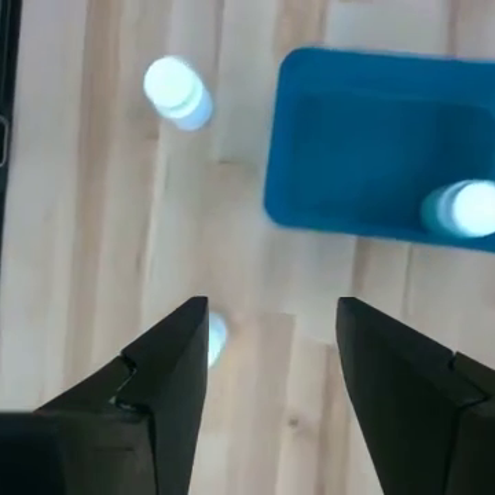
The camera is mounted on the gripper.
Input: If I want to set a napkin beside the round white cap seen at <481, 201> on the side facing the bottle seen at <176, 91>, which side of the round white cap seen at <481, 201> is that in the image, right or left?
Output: left
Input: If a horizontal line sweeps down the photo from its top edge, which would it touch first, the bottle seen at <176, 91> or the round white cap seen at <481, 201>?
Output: the bottle
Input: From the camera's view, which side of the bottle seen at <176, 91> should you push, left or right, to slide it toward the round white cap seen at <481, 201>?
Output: left
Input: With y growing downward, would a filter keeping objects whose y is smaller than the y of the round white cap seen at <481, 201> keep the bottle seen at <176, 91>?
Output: yes
